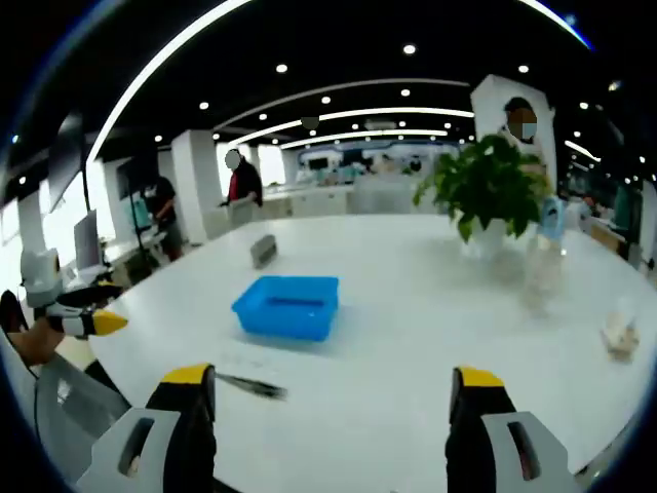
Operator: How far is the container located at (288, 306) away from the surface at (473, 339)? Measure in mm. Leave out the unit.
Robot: 343
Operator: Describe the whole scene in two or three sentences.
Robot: A wide fisheye view shows a white table in a large office or lab with a dark ceiling and bright strip lights. On the table are a blue tray, a small grey block, a thin dark tool, a leafy green plant in a white pot and a clear bottle. A few people stand in the background, and gripper fingers with yellow tips show at the bottom.
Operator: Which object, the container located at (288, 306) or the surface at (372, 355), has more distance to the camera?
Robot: container located at (288, 306)
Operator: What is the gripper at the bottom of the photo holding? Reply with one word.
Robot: Nothing
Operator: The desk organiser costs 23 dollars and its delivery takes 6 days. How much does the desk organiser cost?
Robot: 23 dollars
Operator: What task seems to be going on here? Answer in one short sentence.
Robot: It looks like a gripper is about to handle small items on a table, perhaps putting the thin tool into the blue tray.
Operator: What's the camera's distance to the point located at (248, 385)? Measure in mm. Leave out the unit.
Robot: 250
